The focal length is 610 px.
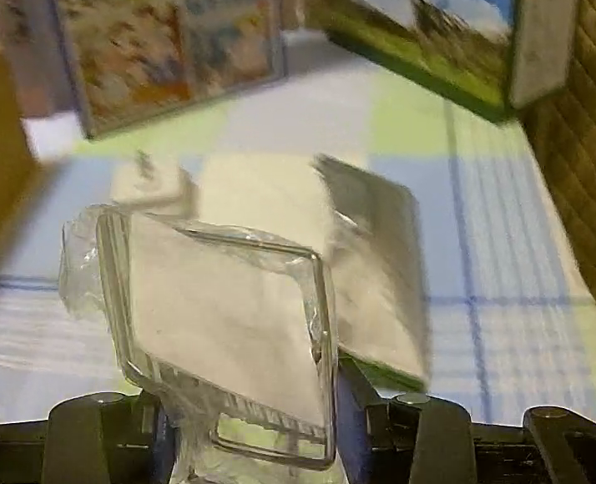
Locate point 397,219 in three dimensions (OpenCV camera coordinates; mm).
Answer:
(70, -15, 438)

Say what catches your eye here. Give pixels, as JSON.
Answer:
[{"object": "clear plastic-wrapped case", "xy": [226, 314]}]

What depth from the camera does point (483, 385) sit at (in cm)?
36.2

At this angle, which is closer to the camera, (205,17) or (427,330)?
(427,330)

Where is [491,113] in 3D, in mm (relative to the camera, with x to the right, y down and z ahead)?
(189, -124, 579)

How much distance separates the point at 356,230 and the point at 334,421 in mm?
278

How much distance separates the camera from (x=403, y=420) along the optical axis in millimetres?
98

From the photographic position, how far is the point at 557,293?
41.5 cm

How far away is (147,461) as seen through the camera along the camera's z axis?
0.089 metres

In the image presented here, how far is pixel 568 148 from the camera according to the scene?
2.443ft

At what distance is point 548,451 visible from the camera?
3.06 inches

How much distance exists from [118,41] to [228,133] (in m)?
0.139

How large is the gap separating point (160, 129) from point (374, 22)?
10.45 inches

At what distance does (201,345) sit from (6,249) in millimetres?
416

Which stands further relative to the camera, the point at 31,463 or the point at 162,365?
the point at 162,365

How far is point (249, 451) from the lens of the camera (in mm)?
121

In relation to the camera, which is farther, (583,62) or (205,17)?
(583,62)

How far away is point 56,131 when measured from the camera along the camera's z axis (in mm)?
619
